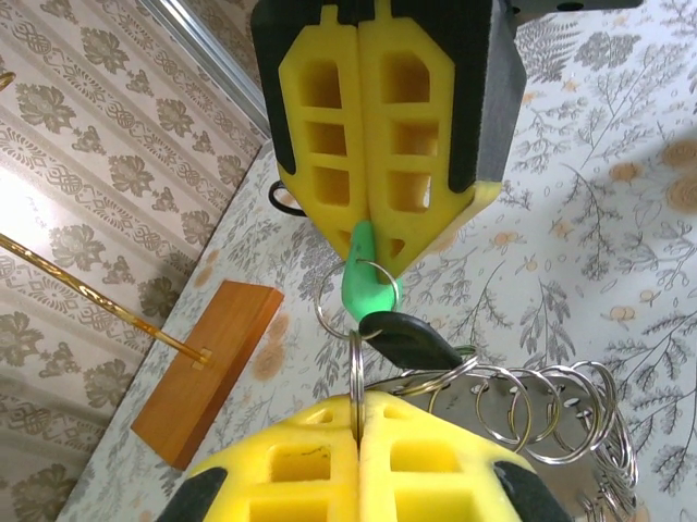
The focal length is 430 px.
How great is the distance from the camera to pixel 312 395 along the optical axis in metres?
0.389

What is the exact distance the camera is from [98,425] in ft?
1.875

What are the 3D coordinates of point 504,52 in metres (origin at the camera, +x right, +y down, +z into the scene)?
(0.030, -0.042, 0.084)

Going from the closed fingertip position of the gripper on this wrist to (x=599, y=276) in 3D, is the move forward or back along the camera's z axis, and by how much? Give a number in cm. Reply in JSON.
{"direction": "forward", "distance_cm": 20.5}

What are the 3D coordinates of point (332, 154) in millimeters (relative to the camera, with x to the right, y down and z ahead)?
(-5, -26, 104)

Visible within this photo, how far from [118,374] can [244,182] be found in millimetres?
390

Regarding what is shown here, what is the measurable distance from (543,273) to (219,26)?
2.336ft

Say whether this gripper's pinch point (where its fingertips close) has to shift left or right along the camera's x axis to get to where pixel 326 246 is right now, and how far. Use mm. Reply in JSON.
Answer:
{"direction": "left", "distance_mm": 34}

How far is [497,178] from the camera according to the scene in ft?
0.337

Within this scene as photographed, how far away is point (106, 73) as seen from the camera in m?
0.648

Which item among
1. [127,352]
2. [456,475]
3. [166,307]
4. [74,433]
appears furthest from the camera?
[166,307]

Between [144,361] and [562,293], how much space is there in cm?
56.3

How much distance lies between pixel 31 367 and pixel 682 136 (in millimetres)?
723

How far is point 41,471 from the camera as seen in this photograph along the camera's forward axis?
51.7 cm

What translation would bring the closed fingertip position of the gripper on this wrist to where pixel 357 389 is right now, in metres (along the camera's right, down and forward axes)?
(-0.001, -0.008, -0.007)

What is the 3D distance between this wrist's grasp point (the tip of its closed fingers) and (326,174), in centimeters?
5.9

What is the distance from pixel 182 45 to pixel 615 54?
0.686 m

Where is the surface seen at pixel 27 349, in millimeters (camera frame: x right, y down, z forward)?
(-404, 110, 523)

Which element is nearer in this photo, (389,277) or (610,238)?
(389,277)

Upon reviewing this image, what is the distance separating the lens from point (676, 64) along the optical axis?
1.212 feet

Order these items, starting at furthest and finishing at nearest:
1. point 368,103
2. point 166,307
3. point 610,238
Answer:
1. point 166,307
2. point 610,238
3. point 368,103

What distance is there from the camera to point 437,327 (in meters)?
0.354

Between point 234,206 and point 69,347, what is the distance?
0.335 metres

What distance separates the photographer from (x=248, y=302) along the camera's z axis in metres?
0.509

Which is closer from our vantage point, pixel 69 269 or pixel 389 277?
pixel 389 277

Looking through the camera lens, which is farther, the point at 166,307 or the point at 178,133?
the point at 178,133

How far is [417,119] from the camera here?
0.087 m
